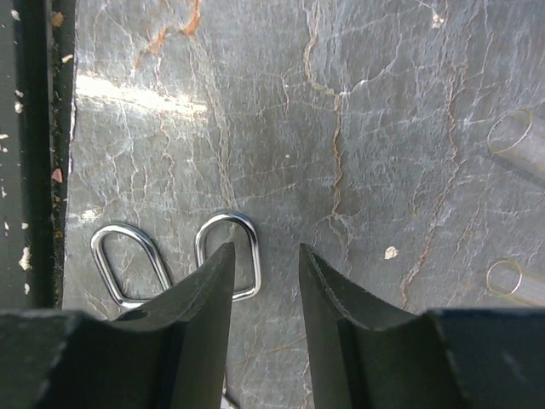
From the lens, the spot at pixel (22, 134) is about 0.13 m away.
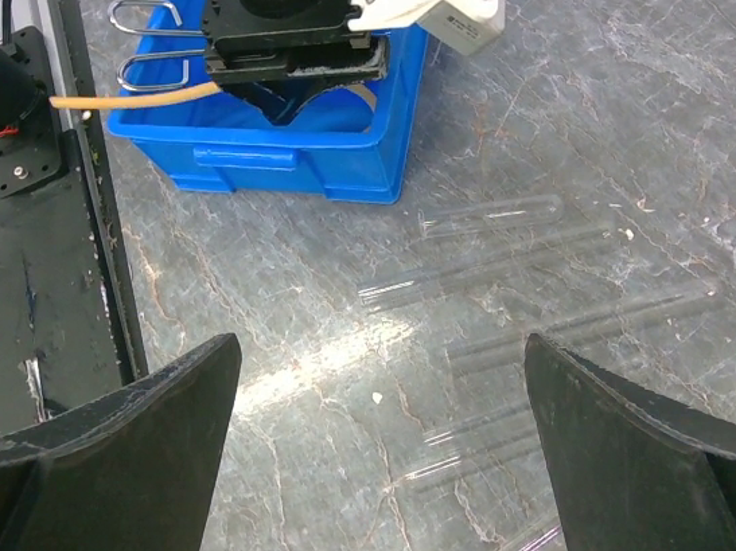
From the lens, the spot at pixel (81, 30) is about 0.55 m away.
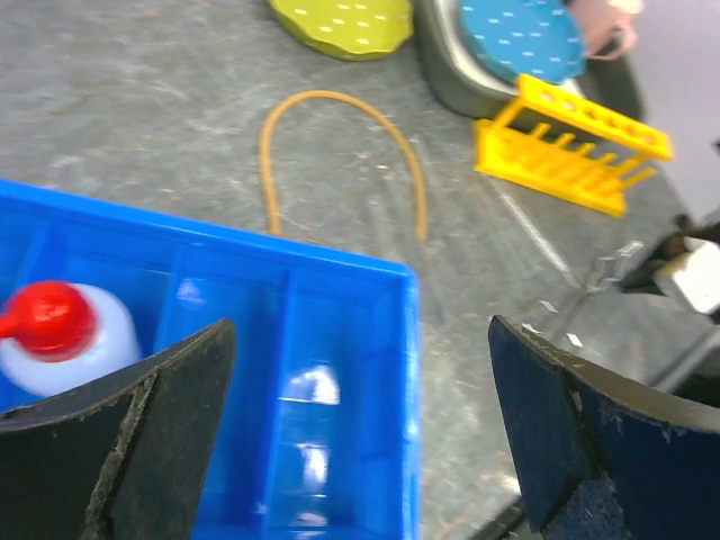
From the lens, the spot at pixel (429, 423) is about 0.39 m away.
